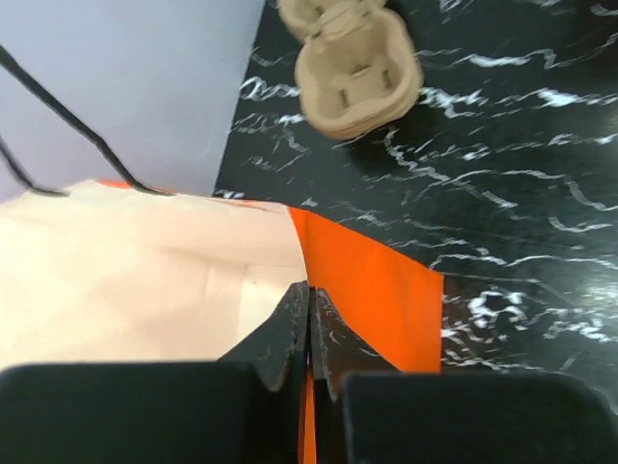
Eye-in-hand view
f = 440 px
In this image, the depth of point (317, 361) is roughly 0.083 meters.
In the comparison between point (456, 65) and point (283, 121), the closer to the camera is point (456, 65).
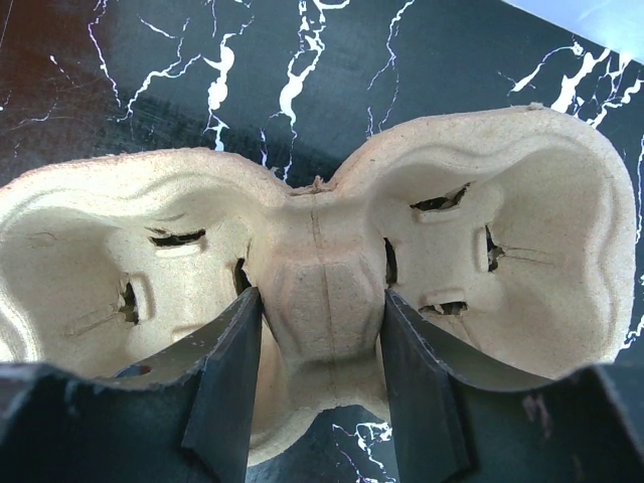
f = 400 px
In this image, the depth of point (90, 350) is roughly 0.142 meters.
In the comparison between point (68, 279) and point (456, 208), the closer to the camera is point (68, 279).
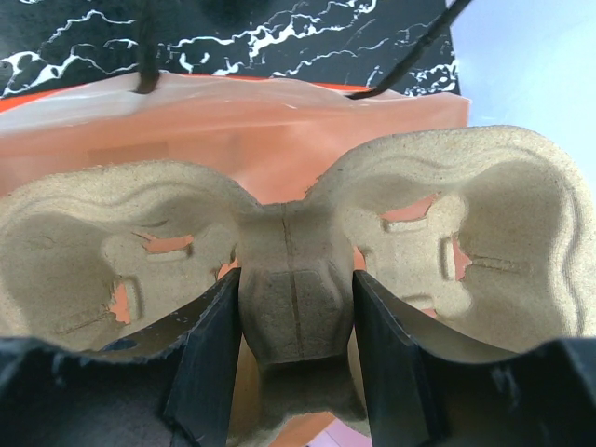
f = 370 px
In this image, the depth of point (186, 265) is roughly 0.152 meters.
In the comparison between point (180, 188) and point (376, 83), the closer to the camera is point (180, 188).
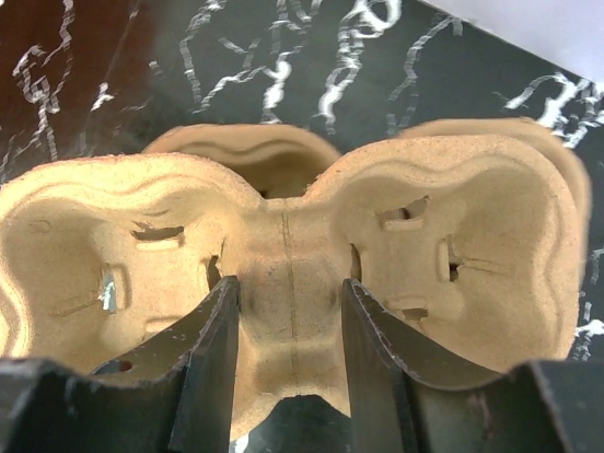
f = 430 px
In this image, the depth of point (116, 105) is roughly 0.251 meters.
In the comparison between point (200, 62) and point (117, 372), the closer to the camera is point (117, 372).
